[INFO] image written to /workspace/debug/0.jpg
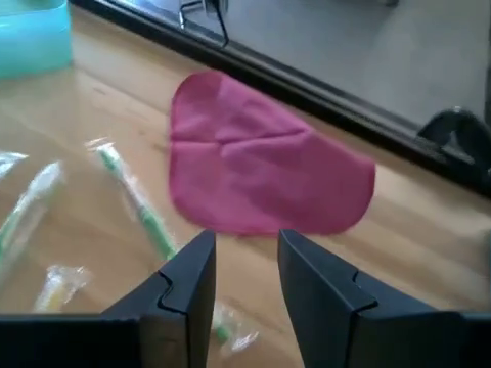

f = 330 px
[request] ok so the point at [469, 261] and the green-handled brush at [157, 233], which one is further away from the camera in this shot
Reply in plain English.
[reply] Of the point at [469, 261] and the green-handled brush at [157, 233], the more distant from the viewpoint is the point at [469, 261].
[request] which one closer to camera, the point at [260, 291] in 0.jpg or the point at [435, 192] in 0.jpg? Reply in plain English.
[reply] Comparing how far the point at [260, 291] in 0.jpg and the point at [435, 192] in 0.jpg are from the camera, the nearer is the point at [260, 291] in 0.jpg.
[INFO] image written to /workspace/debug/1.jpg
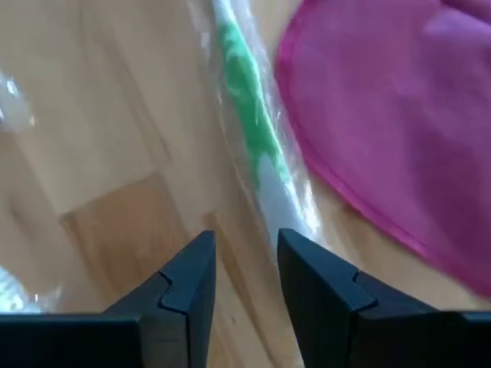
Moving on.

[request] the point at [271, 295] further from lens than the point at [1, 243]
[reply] yes
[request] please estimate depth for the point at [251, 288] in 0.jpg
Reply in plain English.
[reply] The estimated depth of the point at [251, 288] in 0.jpg from the camera is 10.1 in.
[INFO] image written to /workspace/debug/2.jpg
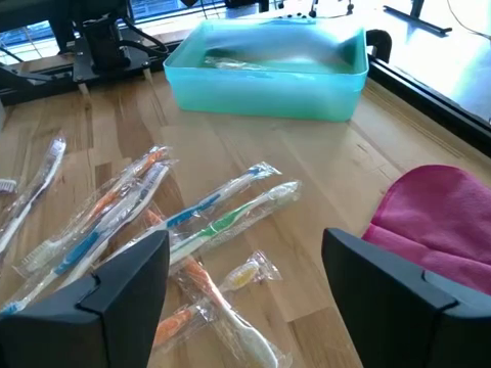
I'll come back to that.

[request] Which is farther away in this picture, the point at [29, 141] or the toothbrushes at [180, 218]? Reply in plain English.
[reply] Looking at the point at [29, 141] and the toothbrushes at [180, 218], the one further back is the point at [29, 141].
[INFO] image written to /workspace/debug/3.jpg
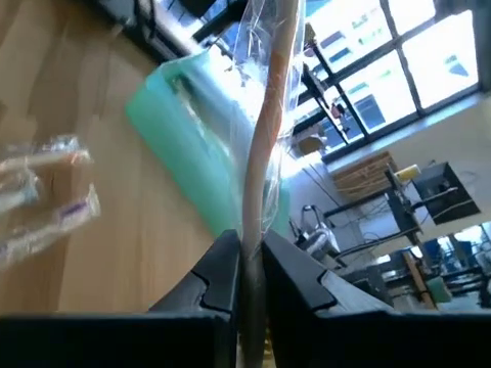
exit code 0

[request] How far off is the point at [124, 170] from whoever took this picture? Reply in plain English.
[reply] In this image, the depth of the point at [124, 170] is roughly 12.5 in.
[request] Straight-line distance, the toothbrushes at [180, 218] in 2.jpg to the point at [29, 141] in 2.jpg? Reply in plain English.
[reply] Going straight from the toothbrushes at [180, 218] in 2.jpg to the point at [29, 141] in 2.jpg covers 10.9 in.
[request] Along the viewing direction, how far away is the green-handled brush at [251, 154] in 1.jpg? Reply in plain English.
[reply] Relative to the camera, the green-handled brush at [251, 154] in 1.jpg sits at a depth of 4.8 in.
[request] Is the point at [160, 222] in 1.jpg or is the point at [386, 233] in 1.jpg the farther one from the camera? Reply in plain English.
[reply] In terms of distance to the camera, between the point at [160, 222] in 1.jpg and the point at [386, 233] in 1.jpg the larger belongs to the point at [386, 233] in 1.jpg.
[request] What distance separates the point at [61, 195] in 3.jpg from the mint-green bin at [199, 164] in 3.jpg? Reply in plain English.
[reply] The distance from the point at [61, 195] in 3.jpg to the mint-green bin at [199, 164] in 3.jpg is 6.1 in.
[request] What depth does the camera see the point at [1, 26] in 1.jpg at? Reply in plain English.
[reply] Relative to the camera, the point at [1, 26] in 1.jpg sits at a depth of 4.1 in.
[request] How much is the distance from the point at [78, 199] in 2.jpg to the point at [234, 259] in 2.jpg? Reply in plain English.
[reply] The straight-line distance between the point at [78, 199] in 2.jpg and the point at [234, 259] in 2.jpg is 7.4 in.
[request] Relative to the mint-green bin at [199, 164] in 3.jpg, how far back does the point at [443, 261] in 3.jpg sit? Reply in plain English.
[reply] Relative to the camera, the point at [443, 261] in 3.jpg is deeper than the mint-green bin at [199, 164] in 3.jpg by 142.4 in.
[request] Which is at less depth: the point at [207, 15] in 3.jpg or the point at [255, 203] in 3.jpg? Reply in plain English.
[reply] Between the point at [207, 15] in 3.jpg and the point at [255, 203] in 3.jpg, the lens is nearest to the point at [255, 203] in 3.jpg.
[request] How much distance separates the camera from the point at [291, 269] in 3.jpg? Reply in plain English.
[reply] From the lens, the point at [291, 269] in 3.jpg is about 3.0 in away.
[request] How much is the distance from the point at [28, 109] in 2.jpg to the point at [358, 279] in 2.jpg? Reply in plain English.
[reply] The segment joining the point at [28, 109] in 2.jpg and the point at [358, 279] in 2.jpg has a length of 22.2 in.
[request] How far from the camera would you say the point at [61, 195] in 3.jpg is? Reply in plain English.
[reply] The camera is separated from the point at [61, 195] in 3.jpg by 9.6 in.
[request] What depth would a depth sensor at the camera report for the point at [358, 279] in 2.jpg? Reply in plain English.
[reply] In camera coordinates, the point at [358, 279] in 2.jpg has a depth of 3.4 in.
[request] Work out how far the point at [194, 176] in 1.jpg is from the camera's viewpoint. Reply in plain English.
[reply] From the lens, the point at [194, 176] in 1.jpg is about 4.7 in away.
